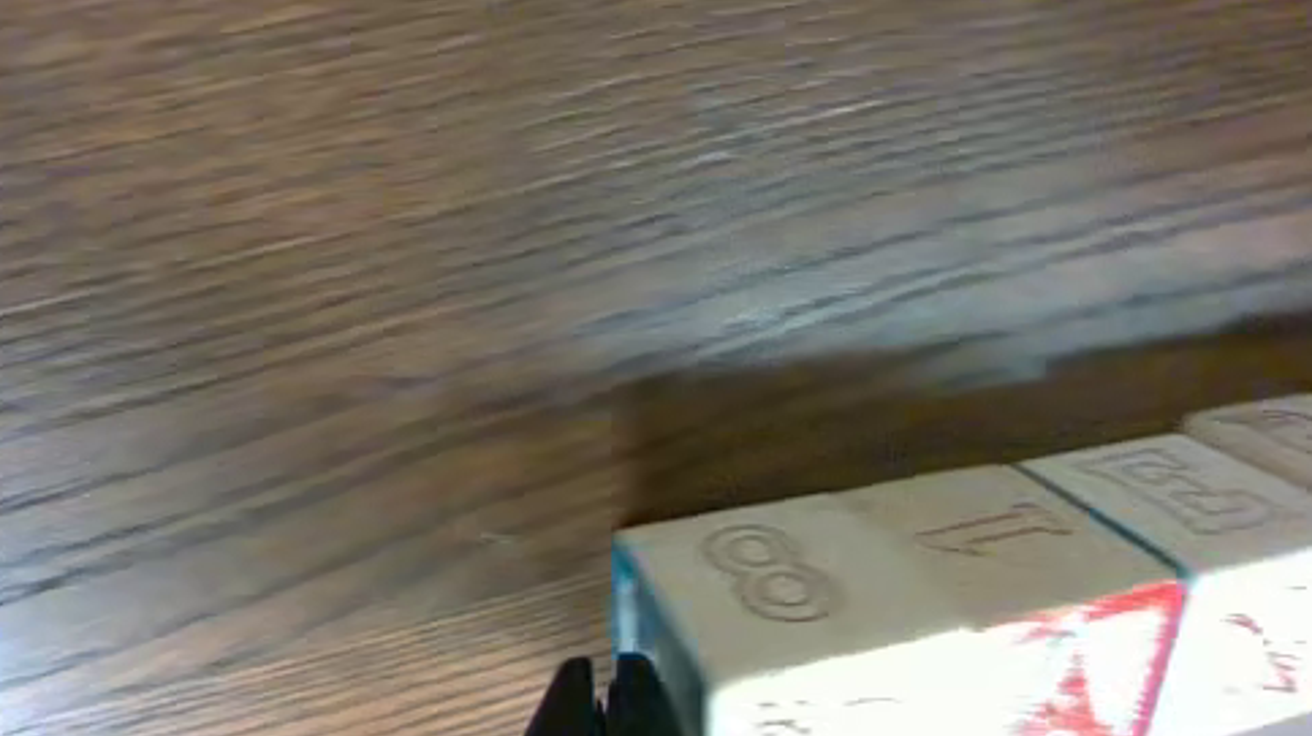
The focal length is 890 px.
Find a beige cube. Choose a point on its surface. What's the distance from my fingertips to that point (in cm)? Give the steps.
Where the fingertips would meet: pixel (604, 702), depth ~ 9.5 cm
Beige cube: pixel (1272, 552), depth ~ 10.4 cm
Ahead = object depth - fingertip depth = 10.4 - 9.5 = 0.9 cm
Right of the fingertips ~ 7.9 cm
Down from the fingertips ~ -1.4 cm
Total distance = sqrt(ahead**2 + right**2 + down**2) = sqrt(0.9**2 + 7.9**2 + (-1.4)**2) = 8.1 cm
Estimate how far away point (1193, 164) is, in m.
0.117
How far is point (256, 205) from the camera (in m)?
0.085
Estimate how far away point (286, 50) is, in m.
0.080
